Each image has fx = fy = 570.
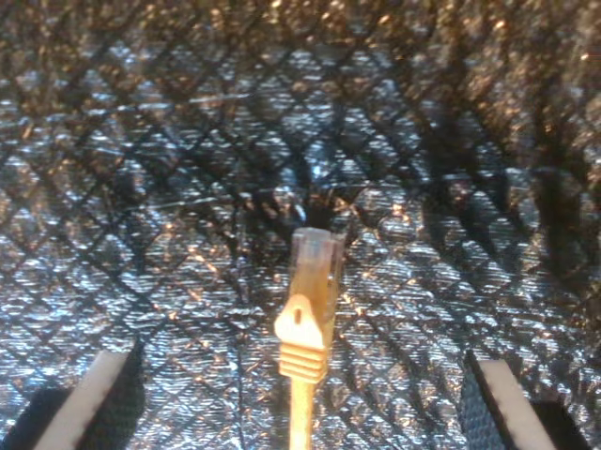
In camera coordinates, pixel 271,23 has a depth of 120 mm.
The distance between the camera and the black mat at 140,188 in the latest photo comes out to 132 mm.
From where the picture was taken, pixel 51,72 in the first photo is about 121 mm away.
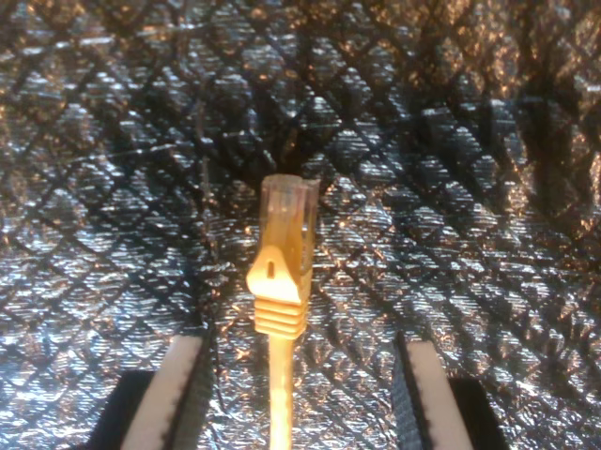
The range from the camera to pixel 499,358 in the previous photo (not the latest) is 157 mm.
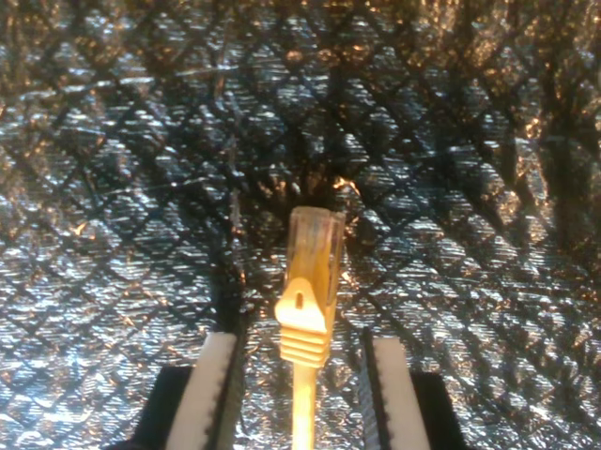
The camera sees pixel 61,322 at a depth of 139 mm.
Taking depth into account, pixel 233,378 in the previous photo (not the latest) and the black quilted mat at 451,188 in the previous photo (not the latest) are 75 mm apart.
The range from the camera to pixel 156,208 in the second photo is 129 mm.
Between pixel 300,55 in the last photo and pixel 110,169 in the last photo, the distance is 47 mm.
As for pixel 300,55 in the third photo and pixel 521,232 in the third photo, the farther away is pixel 521,232 in the third photo.
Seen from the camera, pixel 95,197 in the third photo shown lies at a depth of 125 mm.
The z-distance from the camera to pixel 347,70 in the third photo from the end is 125 mm.
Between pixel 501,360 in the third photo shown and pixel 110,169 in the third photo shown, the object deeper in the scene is pixel 501,360 in the third photo shown.
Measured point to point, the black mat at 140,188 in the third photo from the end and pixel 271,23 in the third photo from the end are 47 mm apart.
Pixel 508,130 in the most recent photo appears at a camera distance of 128 mm.
